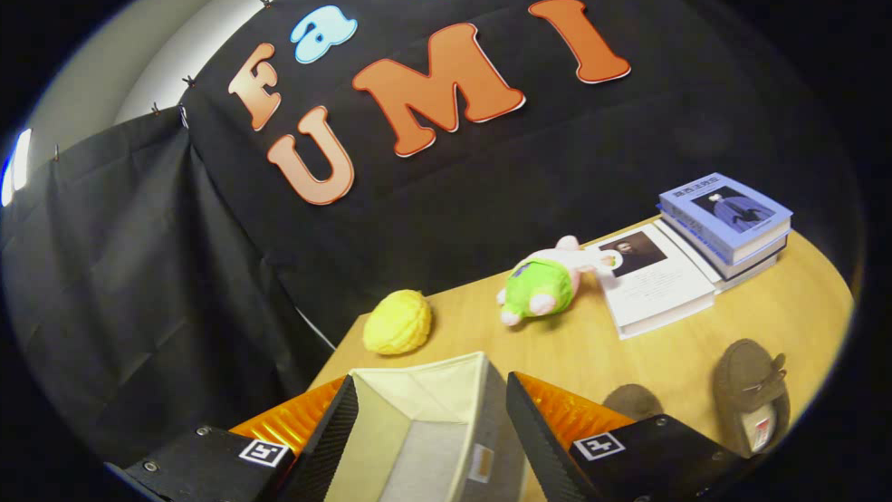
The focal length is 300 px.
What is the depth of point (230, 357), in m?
0.783
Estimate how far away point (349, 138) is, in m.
0.724
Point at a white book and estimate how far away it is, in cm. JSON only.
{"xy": [653, 279], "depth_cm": 37.2}
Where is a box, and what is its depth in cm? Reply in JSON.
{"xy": [431, 462], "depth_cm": 30.5}
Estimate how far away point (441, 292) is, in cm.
88.4
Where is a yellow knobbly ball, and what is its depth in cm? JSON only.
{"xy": [398, 323], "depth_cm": 57.9}
